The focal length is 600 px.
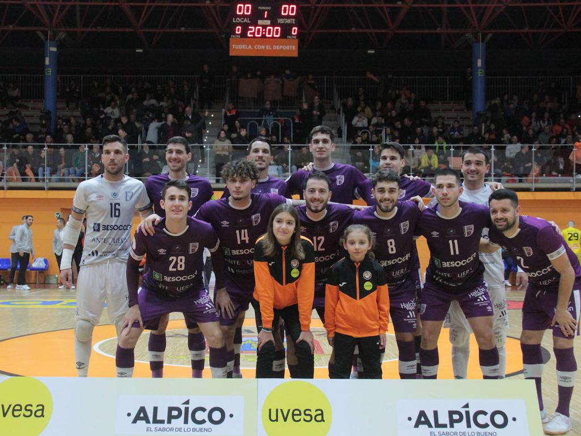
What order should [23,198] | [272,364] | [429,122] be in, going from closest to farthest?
1. [272,364]
2. [23,198]
3. [429,122]

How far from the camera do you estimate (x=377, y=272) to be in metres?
5.30

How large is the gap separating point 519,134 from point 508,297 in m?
8.53

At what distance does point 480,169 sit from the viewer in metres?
6.33

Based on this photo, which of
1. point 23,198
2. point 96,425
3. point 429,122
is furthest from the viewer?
point 429,122

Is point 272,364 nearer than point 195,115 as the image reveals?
Yes

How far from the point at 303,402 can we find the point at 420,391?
0.84m

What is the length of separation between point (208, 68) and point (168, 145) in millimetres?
19991

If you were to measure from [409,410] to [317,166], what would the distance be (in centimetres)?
314

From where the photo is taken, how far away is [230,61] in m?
25.9

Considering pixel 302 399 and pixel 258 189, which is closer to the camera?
pixel 302 399

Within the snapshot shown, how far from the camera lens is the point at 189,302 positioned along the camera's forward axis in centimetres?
550

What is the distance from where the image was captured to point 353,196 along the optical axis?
687cm

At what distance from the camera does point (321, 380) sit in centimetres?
436

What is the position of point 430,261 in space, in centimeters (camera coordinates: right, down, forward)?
(139, 43, 600)

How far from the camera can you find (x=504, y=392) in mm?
4346

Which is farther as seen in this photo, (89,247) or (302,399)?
(89,247)

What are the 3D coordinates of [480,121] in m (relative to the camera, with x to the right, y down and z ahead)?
(6.95, -3.53, 22.18)

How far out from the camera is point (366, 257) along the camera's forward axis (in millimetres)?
5375

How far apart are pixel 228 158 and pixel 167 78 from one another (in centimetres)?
1084

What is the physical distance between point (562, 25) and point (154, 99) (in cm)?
1610

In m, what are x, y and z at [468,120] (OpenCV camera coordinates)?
(7.28, -3.98, 24.85)

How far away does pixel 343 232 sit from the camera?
5.81 metres
